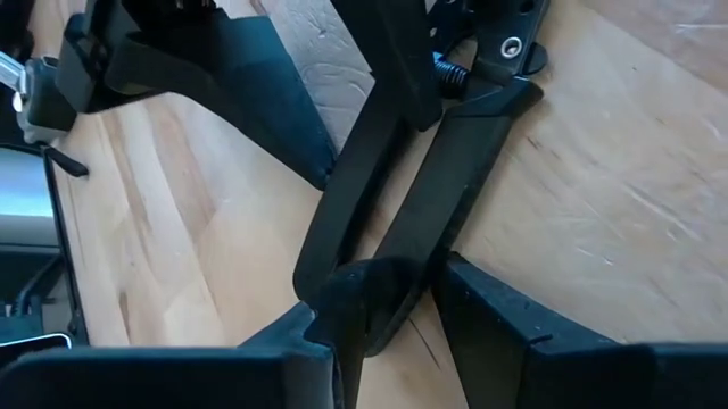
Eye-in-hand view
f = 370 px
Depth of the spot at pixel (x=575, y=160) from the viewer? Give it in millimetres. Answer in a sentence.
The photo places the spot at pixel (x=575, y=160) at a depth of 83 millimetres.
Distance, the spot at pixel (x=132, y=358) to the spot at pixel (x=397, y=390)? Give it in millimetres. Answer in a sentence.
A string stretched from the spot at pixel (x=132, y=358) to the spot at pixel (x=397, y=390) would measure 84 millimetres.
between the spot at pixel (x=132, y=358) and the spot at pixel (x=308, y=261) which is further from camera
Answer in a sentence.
Of the two, the spot at pixel (x=132, y=358) and the spot at pixel (x=308, y=261), the farther is the spot at pixel (x=308, y=261).
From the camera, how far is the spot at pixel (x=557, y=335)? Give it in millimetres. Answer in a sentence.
In camera coordinates, the spot at pixel (x=557, y=335) has a depth of 60 millimetres.
